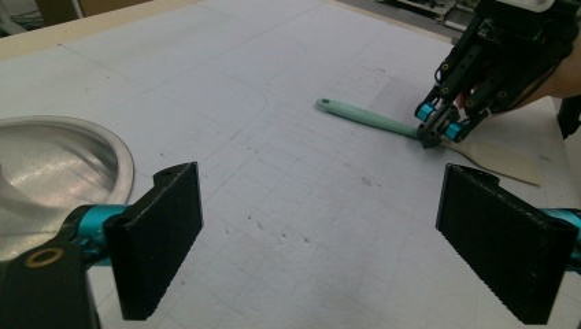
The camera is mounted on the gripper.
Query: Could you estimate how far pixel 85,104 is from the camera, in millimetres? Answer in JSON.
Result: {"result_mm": 249}
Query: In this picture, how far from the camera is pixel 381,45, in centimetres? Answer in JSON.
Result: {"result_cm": 43.1}
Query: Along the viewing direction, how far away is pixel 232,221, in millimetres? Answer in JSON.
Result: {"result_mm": 191}
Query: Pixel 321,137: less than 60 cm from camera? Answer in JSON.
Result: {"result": true}
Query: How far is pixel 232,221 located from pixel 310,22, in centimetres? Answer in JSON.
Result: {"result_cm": 37.3}
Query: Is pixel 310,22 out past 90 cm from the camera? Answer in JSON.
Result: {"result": false}
